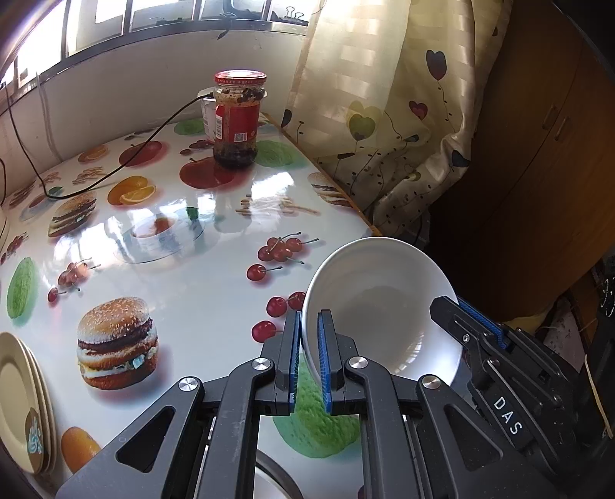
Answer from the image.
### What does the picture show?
A robot gripper reaches towards a white bowl-like container over a table covered with pictures of food, with a jar and a patterned curtain behind it.

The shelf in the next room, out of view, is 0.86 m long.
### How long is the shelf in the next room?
The shelf in the next room is 0.86 m long.

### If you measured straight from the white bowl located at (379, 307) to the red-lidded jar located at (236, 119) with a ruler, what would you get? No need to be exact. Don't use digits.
Twenty-seven centimetres

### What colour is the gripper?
Mostly black

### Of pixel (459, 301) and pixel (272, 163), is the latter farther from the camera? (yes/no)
Yes

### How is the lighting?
Daylight, with glare on the table

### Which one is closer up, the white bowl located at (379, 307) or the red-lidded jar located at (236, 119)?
The white bowl

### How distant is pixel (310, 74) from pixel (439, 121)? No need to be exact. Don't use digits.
Twenty-nine centimetres

